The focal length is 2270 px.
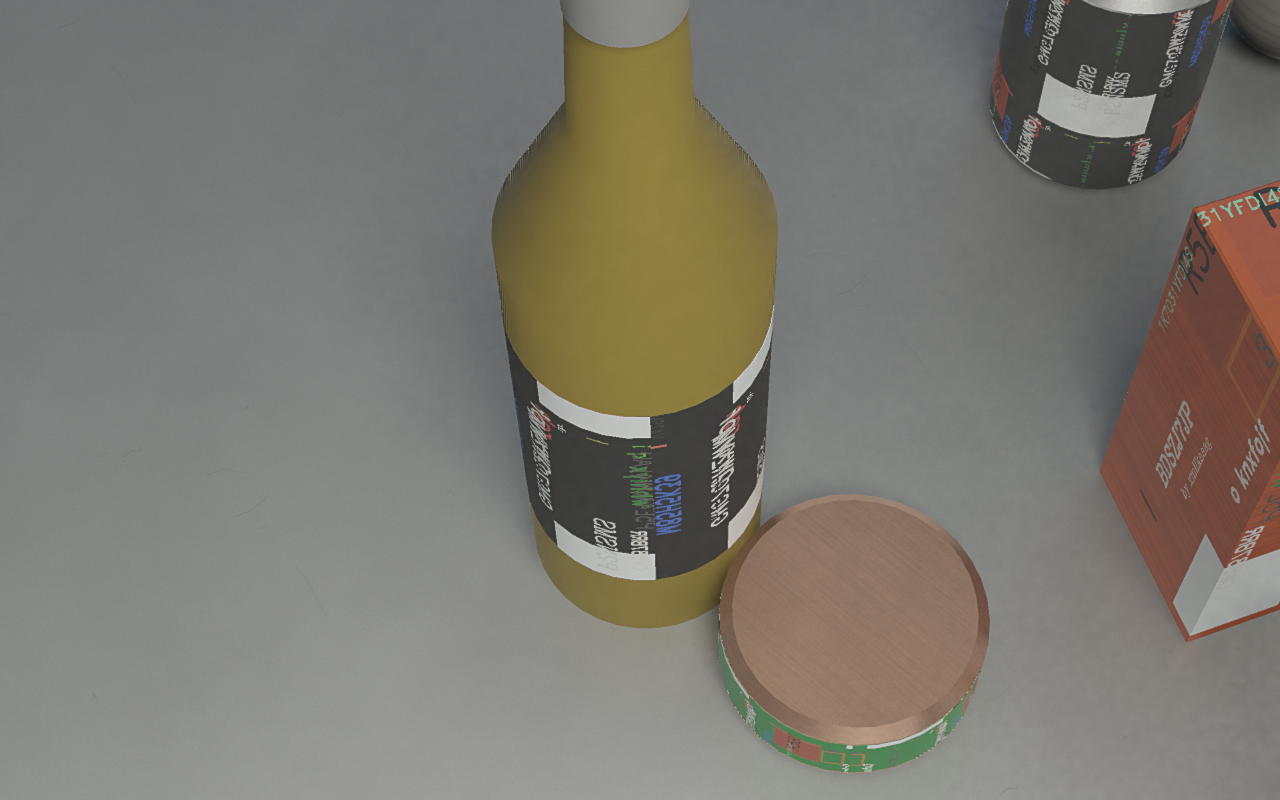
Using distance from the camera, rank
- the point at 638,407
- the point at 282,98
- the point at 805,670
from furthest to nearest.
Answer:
the point at 282,98 → the point at 805,670 → the point at 638,407

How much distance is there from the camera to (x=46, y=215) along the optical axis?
32.63 inches

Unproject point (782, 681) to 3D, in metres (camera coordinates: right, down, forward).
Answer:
(0.044, 0.087, 0.701)

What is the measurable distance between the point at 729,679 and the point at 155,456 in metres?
0.216

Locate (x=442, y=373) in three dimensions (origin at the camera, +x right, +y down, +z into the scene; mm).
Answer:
(-69, -9, 794)

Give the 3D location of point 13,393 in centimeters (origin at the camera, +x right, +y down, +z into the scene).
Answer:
(-21.9, -0.2, 79.4)

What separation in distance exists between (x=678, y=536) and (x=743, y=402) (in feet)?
0.218

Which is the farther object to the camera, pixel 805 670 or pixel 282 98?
pixel 282 98

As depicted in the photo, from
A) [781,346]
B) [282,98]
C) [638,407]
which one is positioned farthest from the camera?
[282,98]

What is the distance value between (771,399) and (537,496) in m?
0.118

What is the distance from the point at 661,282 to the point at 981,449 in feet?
0.781

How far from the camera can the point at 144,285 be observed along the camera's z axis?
2.670 feet

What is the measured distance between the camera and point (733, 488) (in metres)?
0.681

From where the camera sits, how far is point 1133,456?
0.734 metres

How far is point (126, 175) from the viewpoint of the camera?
0.836 metres

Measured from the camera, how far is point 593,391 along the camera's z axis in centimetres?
60.6

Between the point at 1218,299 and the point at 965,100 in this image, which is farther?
the point at 965,100

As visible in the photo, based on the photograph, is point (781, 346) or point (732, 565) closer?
point (732, 565)

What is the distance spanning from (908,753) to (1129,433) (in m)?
0.125

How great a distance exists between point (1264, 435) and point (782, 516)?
0.165 metres

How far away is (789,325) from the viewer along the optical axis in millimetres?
801

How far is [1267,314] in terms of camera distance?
609mm

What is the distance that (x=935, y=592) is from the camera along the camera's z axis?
2.342 feet
